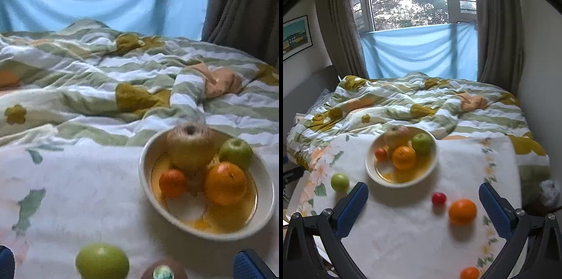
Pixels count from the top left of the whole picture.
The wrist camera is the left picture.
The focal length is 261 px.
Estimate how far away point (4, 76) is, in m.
0.76
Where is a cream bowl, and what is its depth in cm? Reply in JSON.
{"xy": [265, 207], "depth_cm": 31.6}
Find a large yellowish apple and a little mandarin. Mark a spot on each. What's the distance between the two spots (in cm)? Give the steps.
Large yellowish apple: at (190, 146), depth ~ 33.0 cm
Little mandarin: at (172, 182), depth ~ 32.2 cm
Difference across the image ~ 5.3 cm
Depth difference = 33.0 - 32.2 = 0.8 cm
Straight-line distance = sqrt(difference across the image**2 + depth difference**2) = sqrt(5.3**2 + 0.8**2) = 5.4 cm
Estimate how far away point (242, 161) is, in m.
0.34
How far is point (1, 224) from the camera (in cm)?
30.6
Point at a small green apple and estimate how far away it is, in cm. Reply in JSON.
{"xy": [236, 152], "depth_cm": 34.5}
